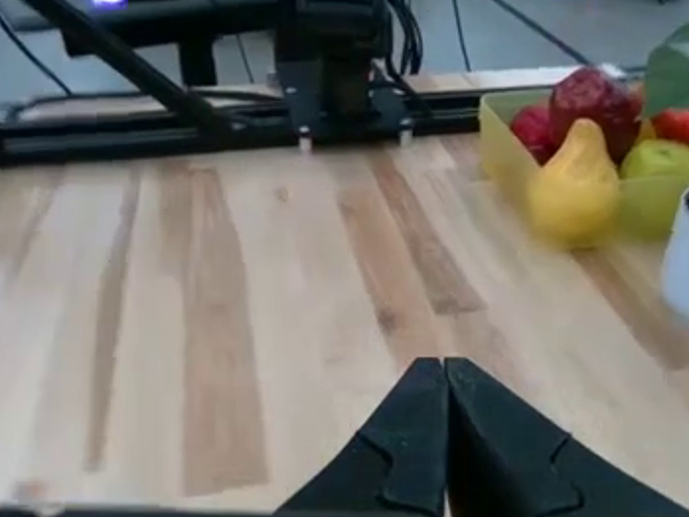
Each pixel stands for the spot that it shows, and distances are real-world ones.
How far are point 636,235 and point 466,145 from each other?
0.219 meters

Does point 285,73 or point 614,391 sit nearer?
point 614,391

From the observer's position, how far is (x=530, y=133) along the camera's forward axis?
0.601m

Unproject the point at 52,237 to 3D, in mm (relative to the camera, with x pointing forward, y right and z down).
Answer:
(547, -242, -17)

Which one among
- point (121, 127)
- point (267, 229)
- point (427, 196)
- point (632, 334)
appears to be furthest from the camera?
point (121, 127)

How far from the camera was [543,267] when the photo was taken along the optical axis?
0.510m

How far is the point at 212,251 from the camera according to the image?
530mm

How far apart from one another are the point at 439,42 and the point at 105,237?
3272 millimetres

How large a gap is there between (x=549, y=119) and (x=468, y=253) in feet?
0.479

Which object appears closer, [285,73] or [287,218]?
[287,218]

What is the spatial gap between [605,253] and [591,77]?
14.9cm

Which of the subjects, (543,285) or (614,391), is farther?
(543,285)

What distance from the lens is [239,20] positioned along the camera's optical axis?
2.995ft

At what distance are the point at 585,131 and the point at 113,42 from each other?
422 millimetres

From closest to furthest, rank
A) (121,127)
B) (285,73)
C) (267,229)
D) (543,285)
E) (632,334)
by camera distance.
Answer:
(632,334) → (543,285) → (267,229) → (121,127) → (285,73)

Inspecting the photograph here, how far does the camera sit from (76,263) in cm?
51.6

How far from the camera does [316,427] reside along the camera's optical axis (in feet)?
1.255

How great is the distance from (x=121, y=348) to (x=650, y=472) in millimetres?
340

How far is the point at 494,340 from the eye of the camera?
0.442 meters

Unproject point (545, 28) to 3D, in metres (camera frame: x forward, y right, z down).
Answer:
(3.715, 1.181, -1.345)

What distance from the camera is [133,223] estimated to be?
22.21 inches

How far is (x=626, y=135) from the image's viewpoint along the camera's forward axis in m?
0.526

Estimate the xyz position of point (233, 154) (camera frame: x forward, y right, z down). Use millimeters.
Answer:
(668, -112, -106)
